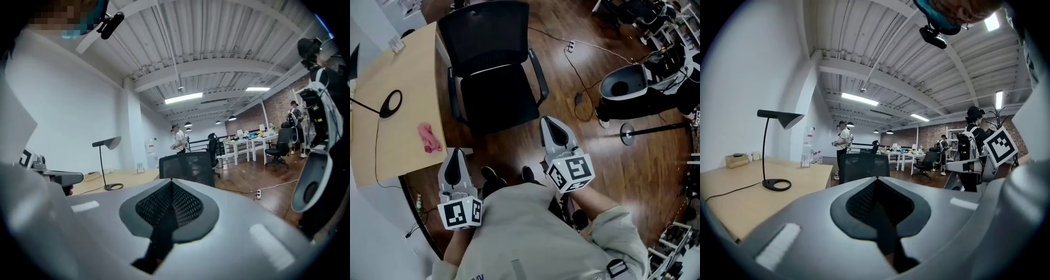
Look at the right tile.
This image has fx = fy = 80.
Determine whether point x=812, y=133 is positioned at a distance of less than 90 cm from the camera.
No.
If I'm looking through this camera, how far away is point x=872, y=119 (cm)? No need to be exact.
About 503 cm.
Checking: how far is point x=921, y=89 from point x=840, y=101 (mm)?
Roughly 3208 mm.
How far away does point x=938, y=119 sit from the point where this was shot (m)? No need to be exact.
Its depth is about 3.94 m.
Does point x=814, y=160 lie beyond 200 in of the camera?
No.
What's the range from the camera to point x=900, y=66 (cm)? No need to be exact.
Roughly 162 cm.
